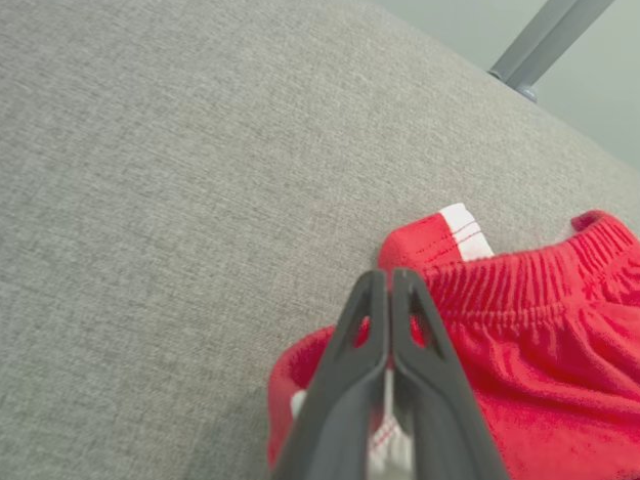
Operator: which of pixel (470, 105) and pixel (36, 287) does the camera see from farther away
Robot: Pixel (470, 105).
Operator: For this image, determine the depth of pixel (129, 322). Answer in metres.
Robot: 0.146 meters.
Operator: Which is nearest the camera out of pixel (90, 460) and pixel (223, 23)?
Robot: Pixel (90, 460).
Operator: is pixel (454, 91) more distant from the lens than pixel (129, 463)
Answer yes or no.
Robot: Yes.
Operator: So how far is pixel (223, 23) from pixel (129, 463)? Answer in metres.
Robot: 0.185 meters.
